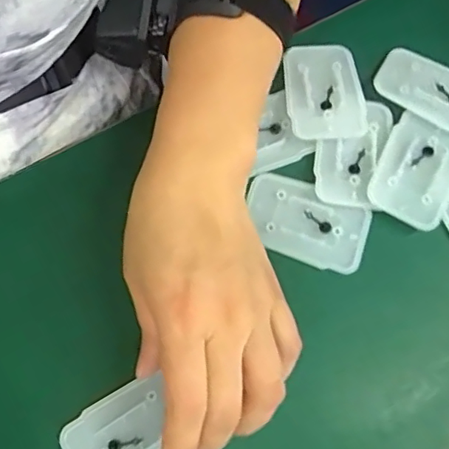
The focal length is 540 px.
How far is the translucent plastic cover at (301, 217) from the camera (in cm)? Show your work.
Edge pixels: (246, 199), (365, 246)
Actual span ~ 7.2 cm
Span in pixels = sqrt((365 - 246)**2 + (246 - 199)**2) = 128 px
Depth = focal length * actual span / span in pixels = 540 * 7.2 / 128 = 30.4 cm
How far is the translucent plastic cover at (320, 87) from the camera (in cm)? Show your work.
Edge pixels: (325, 45), (325, 139)
Actual span ~ 5.6 cm
Span in pixels = 139 - 45 = 94 px
Depth = focal length * actual span / span in pixels = 540 * 5.6 / 94 = 32.2 cm
